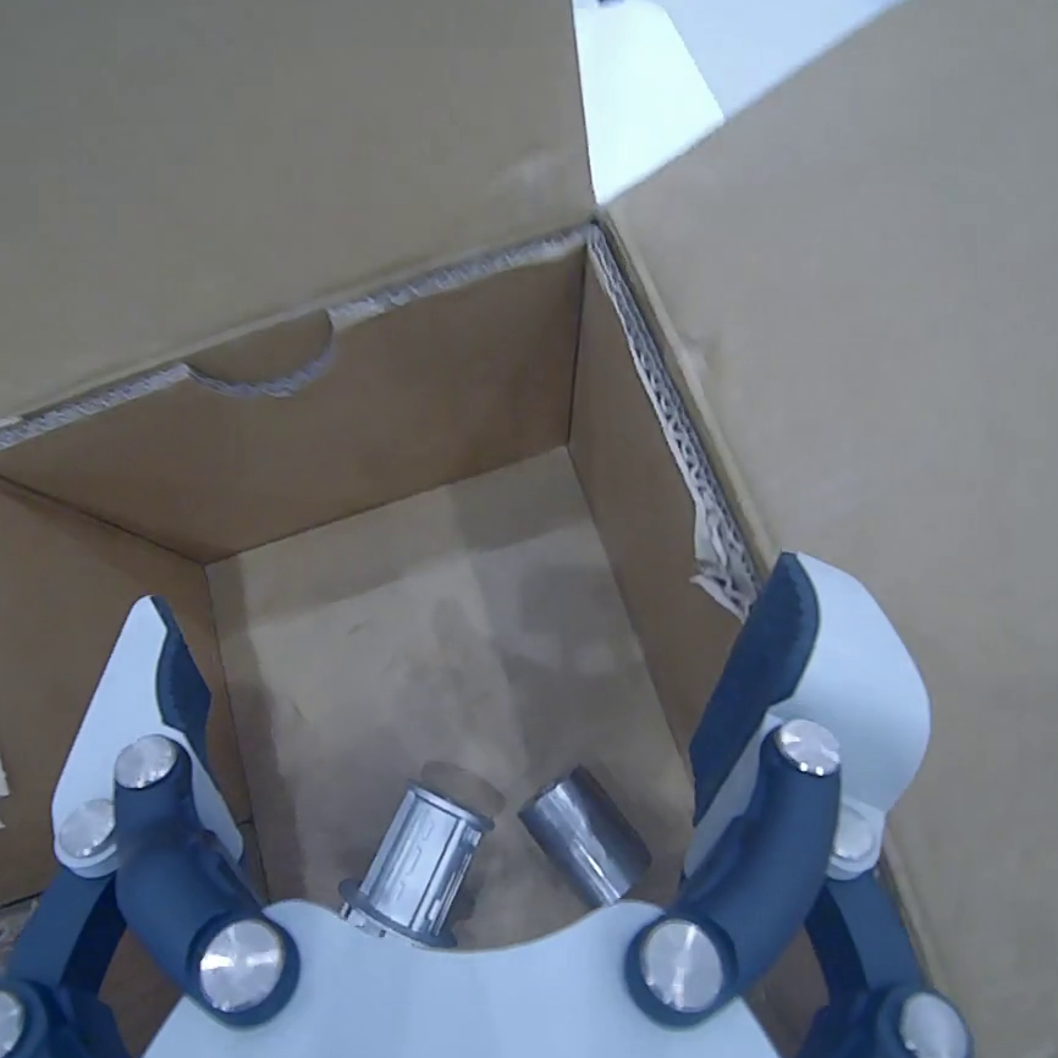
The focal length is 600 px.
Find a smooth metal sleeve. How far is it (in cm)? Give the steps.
Position in the image: (580, 838)
Edges: (555, 865), (622, 813)
Span in the image = sqrt((622 - 555)^2 + (865 - 813)^2) = 85 px
Actual span: about 3.5 cm
Distance = focal length * actual span / span in the image = 600 * 3.5 / 85 = 24.7 cm
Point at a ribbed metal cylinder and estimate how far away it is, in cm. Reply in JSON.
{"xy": [426, 859], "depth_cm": 23.8}
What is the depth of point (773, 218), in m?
0.154
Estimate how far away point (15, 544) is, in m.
0.204
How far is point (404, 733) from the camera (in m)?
0.295
